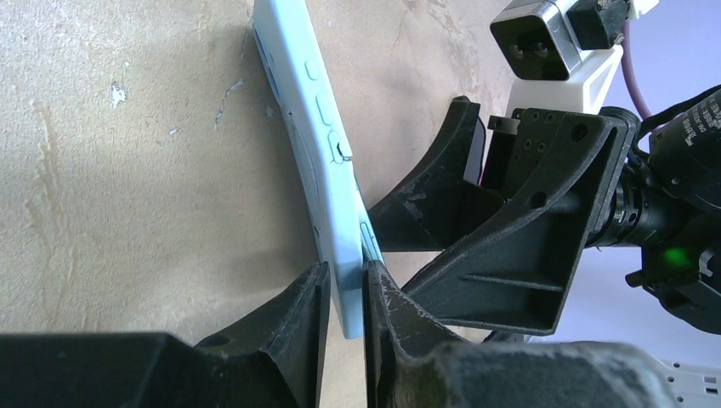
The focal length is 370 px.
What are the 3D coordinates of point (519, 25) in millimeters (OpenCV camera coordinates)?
(81, -96, 191)

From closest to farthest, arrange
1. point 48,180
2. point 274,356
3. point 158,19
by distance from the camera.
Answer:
point 274,356 < point 48,180 < point 158,19

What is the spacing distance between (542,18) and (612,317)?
0.669m

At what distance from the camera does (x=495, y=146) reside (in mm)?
230

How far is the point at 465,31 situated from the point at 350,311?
0.377m

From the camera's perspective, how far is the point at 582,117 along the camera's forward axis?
153mm

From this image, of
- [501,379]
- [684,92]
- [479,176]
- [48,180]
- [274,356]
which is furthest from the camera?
[684,92]

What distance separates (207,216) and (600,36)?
0.203 metres

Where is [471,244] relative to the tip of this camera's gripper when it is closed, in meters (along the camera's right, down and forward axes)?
(0.054, -0.009, 0.011)

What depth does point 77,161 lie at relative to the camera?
125mm

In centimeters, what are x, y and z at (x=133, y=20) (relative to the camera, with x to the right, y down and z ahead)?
(-9.0, -7.2, 13.9)

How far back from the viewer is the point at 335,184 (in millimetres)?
136

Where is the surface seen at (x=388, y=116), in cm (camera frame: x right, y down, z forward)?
(1.7, -7.1, 28.3)

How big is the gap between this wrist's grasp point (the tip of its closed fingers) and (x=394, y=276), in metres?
0.149

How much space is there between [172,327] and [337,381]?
12.2 cm

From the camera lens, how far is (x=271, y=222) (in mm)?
192

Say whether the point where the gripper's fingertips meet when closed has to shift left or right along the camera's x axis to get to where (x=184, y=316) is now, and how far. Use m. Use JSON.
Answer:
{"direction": "left", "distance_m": 0.070}

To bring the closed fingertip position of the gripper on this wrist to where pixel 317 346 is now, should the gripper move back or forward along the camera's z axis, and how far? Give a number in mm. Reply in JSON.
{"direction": "back", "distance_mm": 37}

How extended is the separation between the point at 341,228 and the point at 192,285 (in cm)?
7.3

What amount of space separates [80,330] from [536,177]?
18.6 cm

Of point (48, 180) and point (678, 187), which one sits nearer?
point (48, 180)

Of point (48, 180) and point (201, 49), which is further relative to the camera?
point (201, 49)

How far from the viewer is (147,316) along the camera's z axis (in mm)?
142

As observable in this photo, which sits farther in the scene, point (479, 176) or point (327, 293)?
point (479, 176)

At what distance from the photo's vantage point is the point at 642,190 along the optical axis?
21.1 cm

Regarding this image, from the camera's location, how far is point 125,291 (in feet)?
0.447

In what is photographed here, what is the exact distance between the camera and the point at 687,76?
0.573m
